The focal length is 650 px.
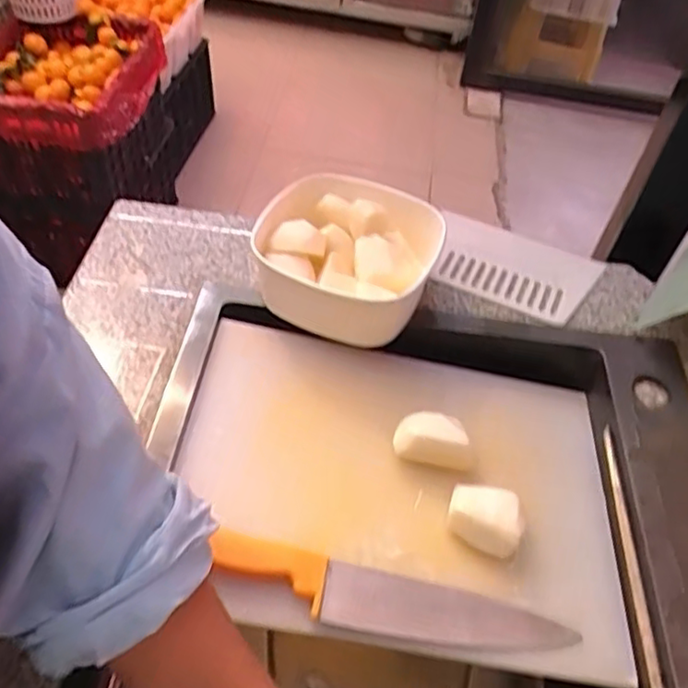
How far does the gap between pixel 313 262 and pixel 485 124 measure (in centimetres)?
150.3

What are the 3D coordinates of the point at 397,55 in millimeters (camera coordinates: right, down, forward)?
(147, -801, 1802)

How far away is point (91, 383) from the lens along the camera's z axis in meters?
0.308

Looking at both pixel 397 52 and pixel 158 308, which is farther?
pixel 397 52

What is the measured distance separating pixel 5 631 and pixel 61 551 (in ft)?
0.172

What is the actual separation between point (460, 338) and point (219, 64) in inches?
73.19

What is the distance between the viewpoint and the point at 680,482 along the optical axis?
1.629 ft

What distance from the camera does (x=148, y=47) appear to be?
1.366 m

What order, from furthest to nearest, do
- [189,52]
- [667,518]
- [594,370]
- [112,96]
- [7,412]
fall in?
[189,52] > [112,96] > [594,370] > [667,518] > [7,412]

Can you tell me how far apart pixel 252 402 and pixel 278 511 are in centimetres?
9.6

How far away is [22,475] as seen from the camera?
0.939 feet

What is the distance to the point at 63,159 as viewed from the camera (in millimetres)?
1315

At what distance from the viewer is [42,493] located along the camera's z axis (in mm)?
295

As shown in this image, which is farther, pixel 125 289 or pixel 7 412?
pixel 125 289

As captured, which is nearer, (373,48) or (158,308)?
(158,308)

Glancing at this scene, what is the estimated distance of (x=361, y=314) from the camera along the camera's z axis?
52.1cm

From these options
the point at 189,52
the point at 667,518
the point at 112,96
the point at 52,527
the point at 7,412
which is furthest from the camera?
the point at 189,52

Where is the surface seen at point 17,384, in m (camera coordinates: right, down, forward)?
(-0.136, 0.017, 0.270)

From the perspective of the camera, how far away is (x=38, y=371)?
0.919 feet

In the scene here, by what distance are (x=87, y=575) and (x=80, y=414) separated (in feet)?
0.260

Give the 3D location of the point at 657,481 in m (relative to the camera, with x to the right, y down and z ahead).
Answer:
(0.242, 0.106, 0.501)

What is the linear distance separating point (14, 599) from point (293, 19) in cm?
194.8

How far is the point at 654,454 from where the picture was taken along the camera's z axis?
0.514m
